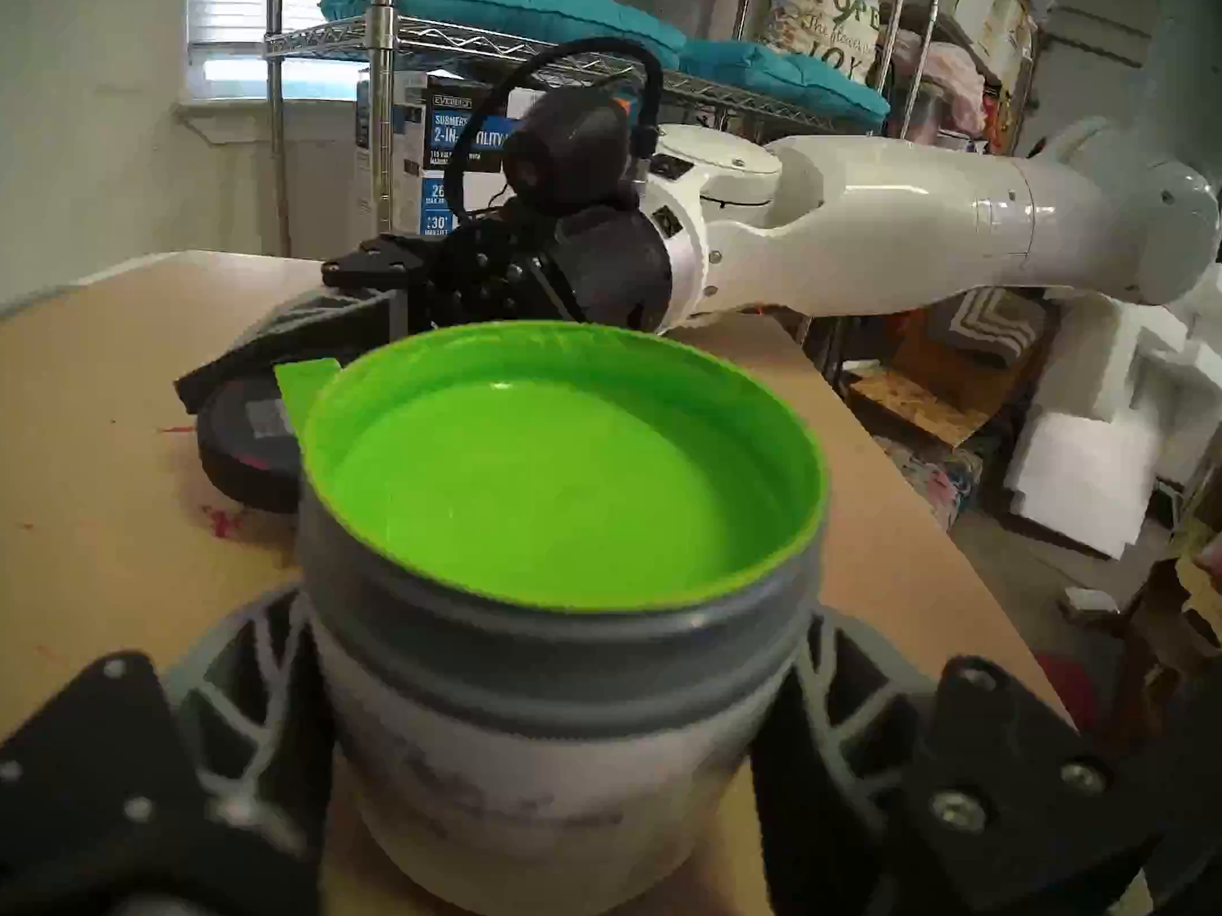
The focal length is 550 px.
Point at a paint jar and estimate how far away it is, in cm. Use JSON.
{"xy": [561, 527], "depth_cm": 7.9}
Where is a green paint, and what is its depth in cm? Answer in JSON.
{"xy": [551, 464], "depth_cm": 8.9}
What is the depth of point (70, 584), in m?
0.124
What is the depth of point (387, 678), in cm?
6.1
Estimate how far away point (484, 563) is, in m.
0.072
